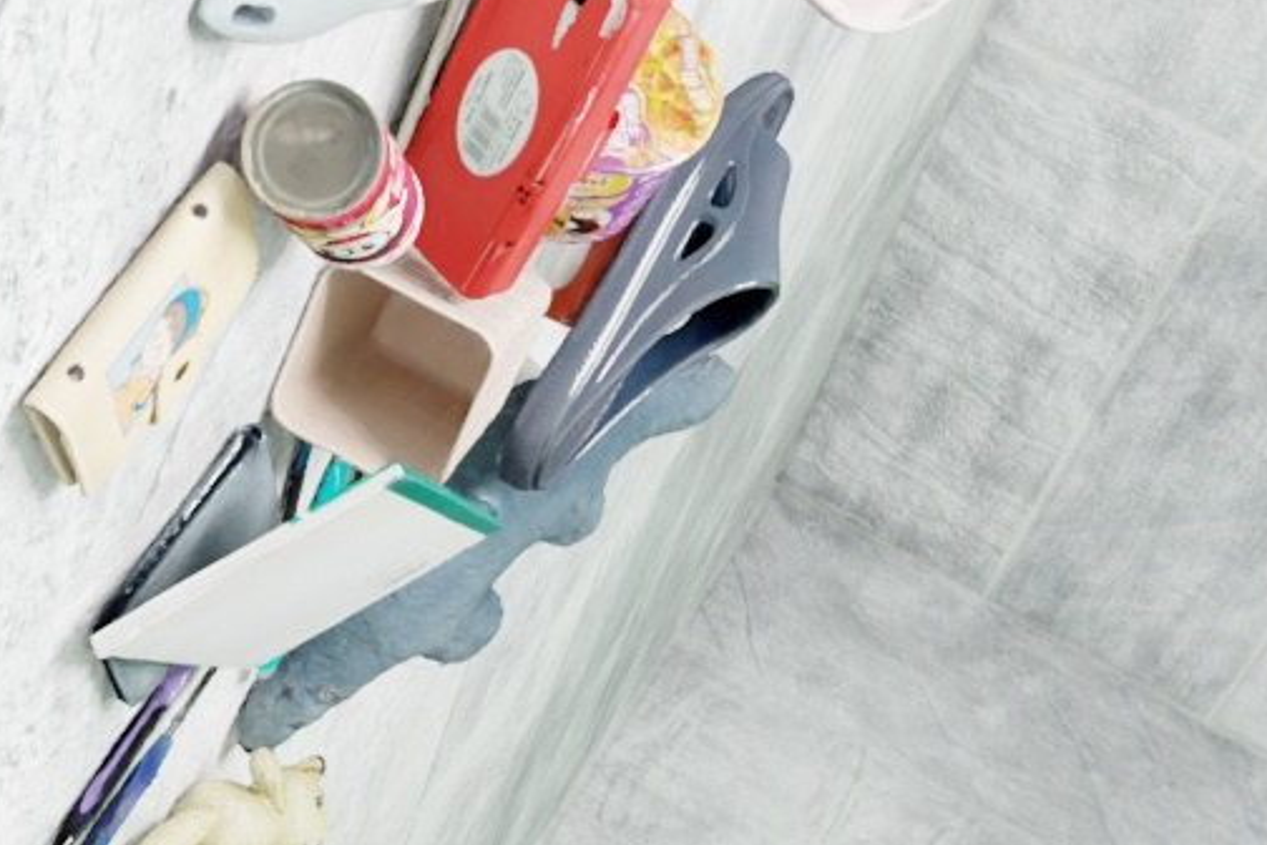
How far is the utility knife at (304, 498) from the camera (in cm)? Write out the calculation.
Opposite edges: (314, 447), (259, 678)
True size parallel to the image plane ≈ 12.7 cm
Size in pixels = √((314 − 259)² + (678 − 447)²) = 237 px
Focal length ≈ 2310 px
Distance = focal length × true size / size in pixels = 2310 × 12.7 / 237 = 123.8 cm
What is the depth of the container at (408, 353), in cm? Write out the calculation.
Opposite edges: (524, 273), (434, 481)
True size parallel to the image plane ≈ 10.6 cm
Size in pixels = √((524 − 434)² + (481 − 273)²) = 227 px
Distance = focal length × true size / size in pixels = 2310 × 10.6 / 227 = 107.9 cm
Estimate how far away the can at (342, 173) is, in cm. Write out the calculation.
Opposite edges: (260, 100), (409, 249)
True size parallel to the image plane ≈ 8.1 cm
Size in pixels = √((409 − 260)² + (249 − 100)²) = 211 px
Distance = focal length × true size / size in pixels = 2310 × 8.1 / 211 = 88.7 cm
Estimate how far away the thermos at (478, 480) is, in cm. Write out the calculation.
Opposite edges: (532, 381), (439, 662)
True size parallel to the image plane ≈ 18.1 cm
Size in pixels = √((532 − 439)² + (662 − 381)²) = 296 px
Distance = focal length × true size / size in pixels = 2310 × 18.1 / 296 = 141.3 cm
